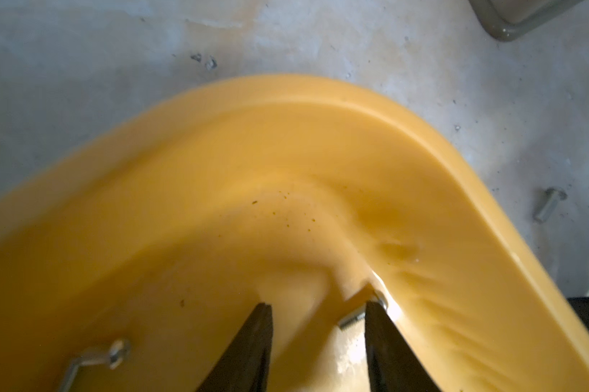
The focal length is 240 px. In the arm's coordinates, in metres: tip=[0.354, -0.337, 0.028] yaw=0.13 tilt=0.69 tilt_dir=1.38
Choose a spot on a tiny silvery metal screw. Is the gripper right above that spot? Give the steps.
Tiny silvery metal screw: pixel (555, 193)
Spot straight below the gripper: (322, 305)
Gap right in the picture ≈ 0.149 m
Gap up in the picture ≈ 0.048 m
Picture right, in the arm's axes = (cos(yaw), sin(yaw)) = (cos(0.13), sin(0.13)) = (0.992, 0.130)
Picture up, in the arm's axes = (-sin(yaw), cos(yaw)) = (-0.130, 0.992)
Move = gap right · picture right + gap up · picture up = 0.149 · (0.992, 0.130) + 0.048 · (-0.130, 0.992) = (0.142, 0.067) m
Target = tip + move = (0.354, -0.337) + (0.142, 0.067) = (0.496, -0.270) m
Distance to move = √(0.142² + 0.067²) = 0.157 m
Lined up (within 0.02 m)? 0.157 ≥ 0.02, so no
